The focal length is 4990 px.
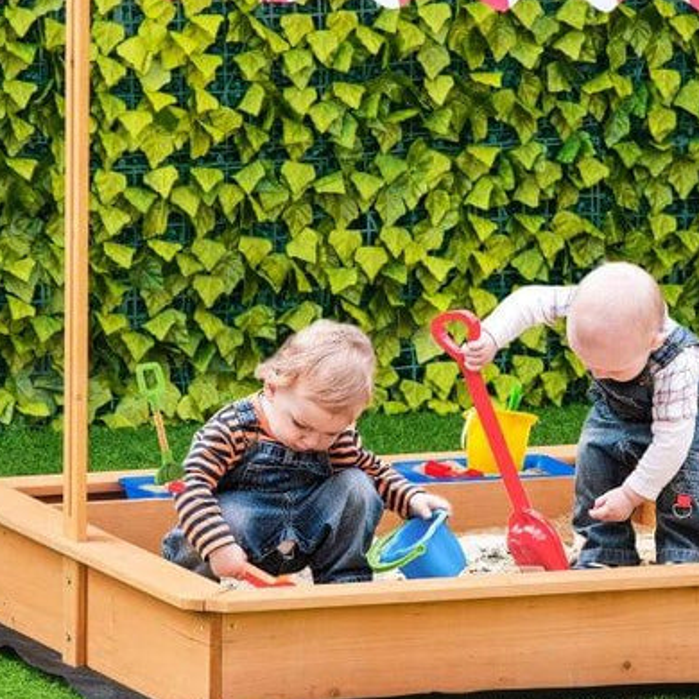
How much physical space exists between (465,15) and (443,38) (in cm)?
9

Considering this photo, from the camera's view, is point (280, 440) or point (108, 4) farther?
point (108, 4)

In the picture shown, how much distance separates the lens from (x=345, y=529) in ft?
29.3

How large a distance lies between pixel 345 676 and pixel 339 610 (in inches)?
5.2

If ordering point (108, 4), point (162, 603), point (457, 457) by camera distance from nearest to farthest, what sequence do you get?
1. point (162, 603)
2. point (457, 457)
3. point (108, 4)

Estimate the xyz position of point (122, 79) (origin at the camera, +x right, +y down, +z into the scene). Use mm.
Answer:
(-599, -712, 13171)

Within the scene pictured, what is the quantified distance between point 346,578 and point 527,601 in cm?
56

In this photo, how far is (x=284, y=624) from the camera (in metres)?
8.20

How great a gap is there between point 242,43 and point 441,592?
512cm

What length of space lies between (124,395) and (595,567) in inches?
168

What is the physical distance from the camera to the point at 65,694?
28.2 feet

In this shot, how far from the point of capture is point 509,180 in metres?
13.7

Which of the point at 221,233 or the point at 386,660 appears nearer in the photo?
the point at 386,660

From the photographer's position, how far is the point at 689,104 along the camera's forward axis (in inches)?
549

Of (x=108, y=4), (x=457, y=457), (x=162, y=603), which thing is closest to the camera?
(x=162, y=603)

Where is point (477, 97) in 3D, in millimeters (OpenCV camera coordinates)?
(351, -689, 13649)

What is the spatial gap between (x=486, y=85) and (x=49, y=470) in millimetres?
1924

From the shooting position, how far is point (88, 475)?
10.2m

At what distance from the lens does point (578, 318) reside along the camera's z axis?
29.8ft

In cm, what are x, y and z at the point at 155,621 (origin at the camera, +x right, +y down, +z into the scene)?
(-33, 46, 840)

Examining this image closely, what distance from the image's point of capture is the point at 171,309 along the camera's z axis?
13.3 metres

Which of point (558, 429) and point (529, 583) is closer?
point (529, 583)

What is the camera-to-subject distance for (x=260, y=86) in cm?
1328
